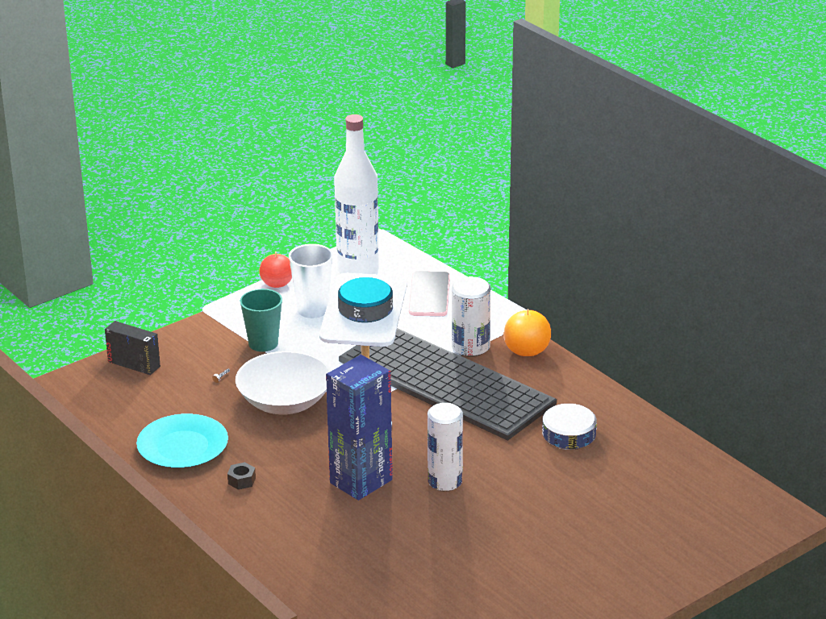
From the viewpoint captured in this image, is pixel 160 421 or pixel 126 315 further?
pixel 126 315

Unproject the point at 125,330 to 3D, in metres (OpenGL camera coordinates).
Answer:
(-0.478, -0.034, -3.406)

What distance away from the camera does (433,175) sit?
5772mm

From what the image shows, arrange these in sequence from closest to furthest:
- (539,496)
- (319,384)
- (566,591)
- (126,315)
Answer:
(566,591) < (539,496) < (319,384) < (126,315)

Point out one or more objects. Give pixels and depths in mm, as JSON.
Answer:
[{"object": "phone", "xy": [429, 293], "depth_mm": 3606}]

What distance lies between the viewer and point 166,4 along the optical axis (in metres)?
6.784

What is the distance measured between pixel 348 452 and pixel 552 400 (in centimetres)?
40.0

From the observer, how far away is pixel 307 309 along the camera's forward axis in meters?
3.546

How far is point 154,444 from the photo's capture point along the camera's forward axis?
3.235 metres

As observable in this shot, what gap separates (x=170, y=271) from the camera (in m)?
5.341

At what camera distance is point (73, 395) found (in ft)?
11.037

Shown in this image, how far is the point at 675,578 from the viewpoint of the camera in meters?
2.960

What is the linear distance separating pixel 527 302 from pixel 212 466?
3.399 feet

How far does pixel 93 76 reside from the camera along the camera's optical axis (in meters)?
6.324

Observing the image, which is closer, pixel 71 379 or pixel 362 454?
pixel 362 454

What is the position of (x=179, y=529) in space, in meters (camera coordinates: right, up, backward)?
(-0.286, -0.270, -2.508)

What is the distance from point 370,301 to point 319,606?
19.02 inches

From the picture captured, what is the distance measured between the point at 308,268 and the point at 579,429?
1.900 feet
